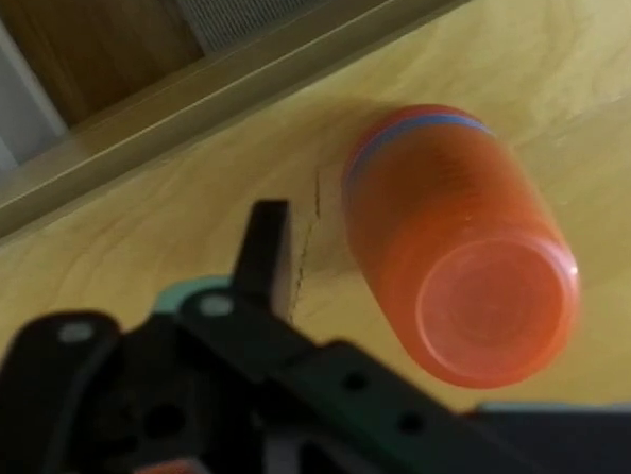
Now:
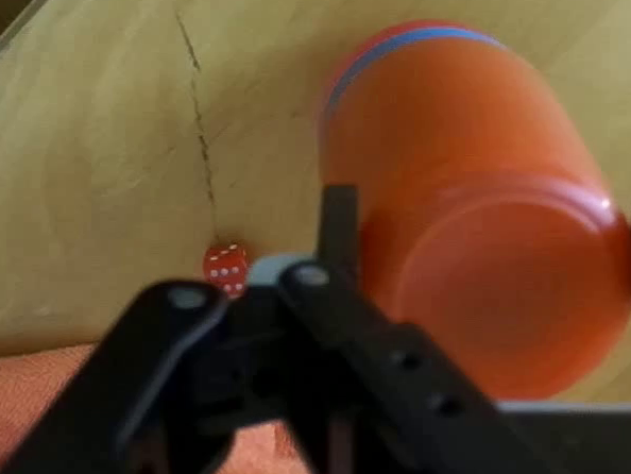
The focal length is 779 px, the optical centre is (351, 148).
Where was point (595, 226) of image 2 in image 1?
moved
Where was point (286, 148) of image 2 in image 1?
[365, 295]
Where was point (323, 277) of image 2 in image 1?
on the gripper
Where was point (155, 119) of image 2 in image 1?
hidden
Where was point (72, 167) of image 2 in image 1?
[189, 264]
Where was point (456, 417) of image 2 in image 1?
on the gripper
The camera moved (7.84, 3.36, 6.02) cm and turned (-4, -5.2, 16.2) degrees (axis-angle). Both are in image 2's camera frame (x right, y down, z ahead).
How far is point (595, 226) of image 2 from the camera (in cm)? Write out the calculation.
Same point in image 1: it moved, so can't triangulate
Estimated depth ≈ 15.4 cm
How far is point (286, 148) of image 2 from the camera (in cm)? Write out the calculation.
Same point in image 1: (365, 295)
Lens distortion: small
With the camera's turn undone = (365, 295) rotated by (4, 5.2, -16.2) degrees = (467, 221)
Disparity in x = 467 − 286 = 181 px
Pixels from centre = 467 − 351 = 116 px
Depth = (focal length × move right − pixels from centre × move ahead) / disparity = (779 × 7.84 − 116 × 6.02) / 181 = (6107.36 − 698.32) / 181 = 5409.04 / 181 = 29.9 cm
